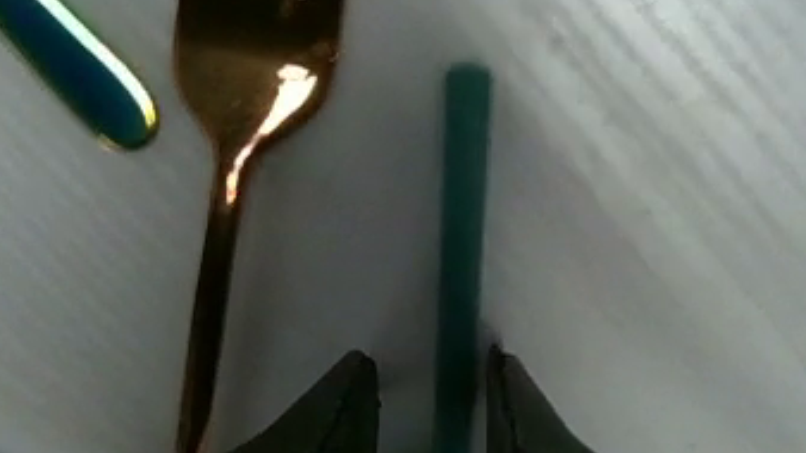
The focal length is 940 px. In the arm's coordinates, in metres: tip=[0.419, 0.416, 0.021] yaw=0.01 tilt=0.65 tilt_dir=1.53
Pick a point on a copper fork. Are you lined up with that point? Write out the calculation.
Copper fork: at (256, 39)
Spot straight below the gripper: (431, 368)
Offset right in the picture ≈ -0.024 m
Offset up in the picture ≈ 0.051 m
Picture right, in the arm's axes = (cos(yaw), sin(yaw)) = (cos(0.01), sin(0.01)) = (1.000, 0.010)
Picture up, in the arm's axes = (-sin(yaw), cos(yaw)) = (-0.010, 1.000)
Move = offset right * picture right + offset up * picture up = -0.024 * (1.000, 0.010) + 0.051 * (-0.010, 1.000) = (-0.025, 0.051) m
Goal = tip + move = (0.419, 0.416) + (-0.025, 0.051) = (0.394, 0.467) m
Distance to move = sqrt((-0.025)^2 + 0.051^2) = 0.057 m
Lined up (within 0.02 m)? 0.057 >= 0.02, so no
